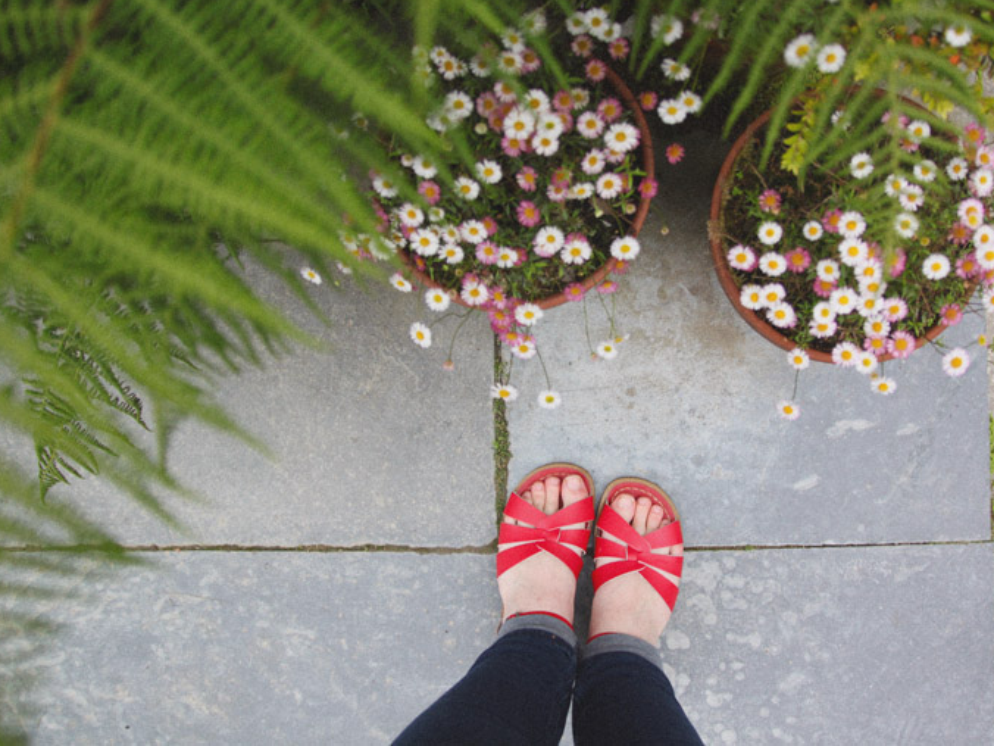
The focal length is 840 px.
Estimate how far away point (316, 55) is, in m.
0.601
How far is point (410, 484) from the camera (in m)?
1.073
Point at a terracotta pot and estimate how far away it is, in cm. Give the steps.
Location: (724, 259)
Opposite edges: (715, 186), (880, 359)
Apparent size = sqrt((880 - 715)^2 + (359 - 186)^2) = 239 px
Actual size: about 25.5 cm
Depth = focal length * actual size / apparent size = 840 * 25.5 / 239 = 89.6 cm
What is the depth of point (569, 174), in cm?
81.3
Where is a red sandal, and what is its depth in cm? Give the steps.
Location: (635, 543)
Opposite edges: (615, 480), (671, 608)
Apparent size = sqrt((671 - 615)^2 + (608 - 480)^2) = 140 px
Actual size: about 17.4 cm
Depth = focal length * actual size / apparent size = 840 * 17.4 / 140 = 104.4 cm
